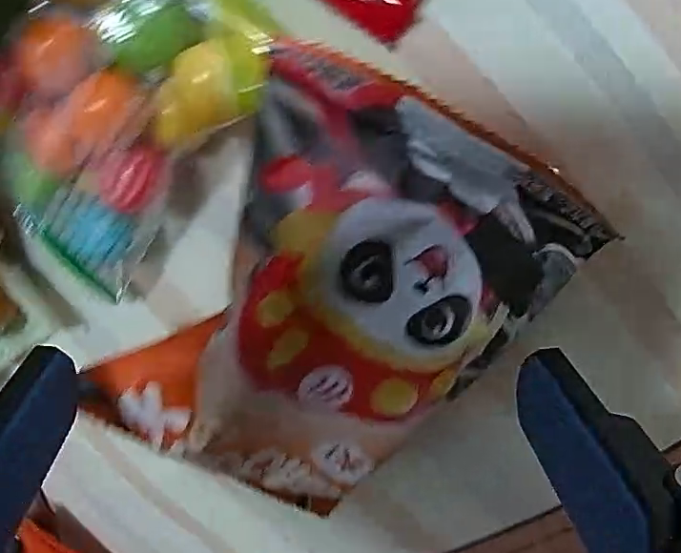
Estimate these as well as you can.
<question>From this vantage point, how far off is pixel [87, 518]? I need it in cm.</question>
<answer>Somewhere near 24.0 centimeters.</answer>
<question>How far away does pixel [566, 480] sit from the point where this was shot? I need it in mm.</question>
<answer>Roughly 95 millimeters.</answer>
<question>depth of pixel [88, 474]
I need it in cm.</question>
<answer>22.1 centimeters or so.</answer>
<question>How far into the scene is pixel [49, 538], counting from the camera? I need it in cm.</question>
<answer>25.9 centimeters from the camera.</answer>
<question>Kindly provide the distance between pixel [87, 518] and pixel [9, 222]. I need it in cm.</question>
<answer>Close to 14.7 centimeters.</answer>
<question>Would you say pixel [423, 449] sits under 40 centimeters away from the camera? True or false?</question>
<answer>true</answer>
